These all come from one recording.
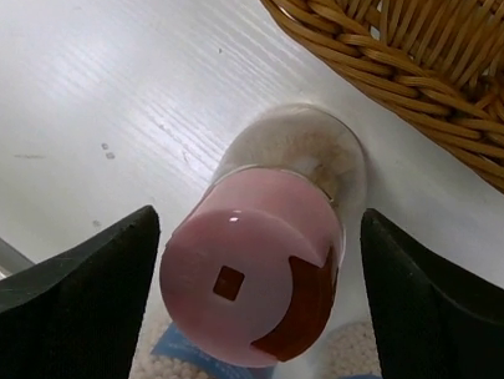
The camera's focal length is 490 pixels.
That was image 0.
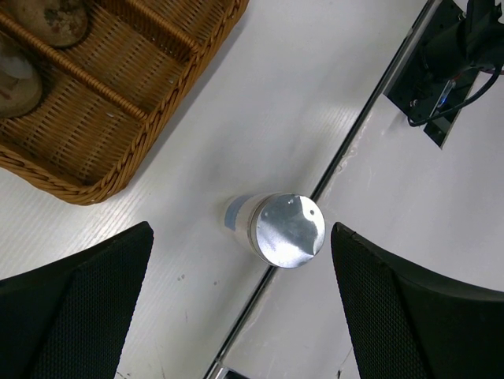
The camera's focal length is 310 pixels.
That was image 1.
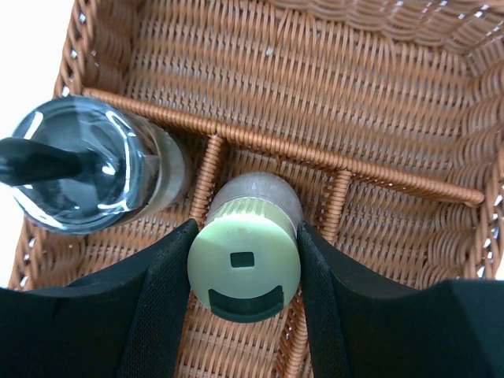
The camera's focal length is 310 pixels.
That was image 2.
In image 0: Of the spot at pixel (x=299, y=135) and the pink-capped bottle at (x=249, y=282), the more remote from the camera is the spot at pixel (x=299, y=135).
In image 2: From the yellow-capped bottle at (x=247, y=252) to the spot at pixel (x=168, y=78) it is 7.1 inches.
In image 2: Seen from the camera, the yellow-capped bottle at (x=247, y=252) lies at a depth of 4.5 inches.
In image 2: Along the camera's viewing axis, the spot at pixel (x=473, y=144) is 8.5 inches out.
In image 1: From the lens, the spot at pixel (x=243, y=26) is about 15.1 inches away.
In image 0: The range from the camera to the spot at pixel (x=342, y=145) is 8.0 inches.
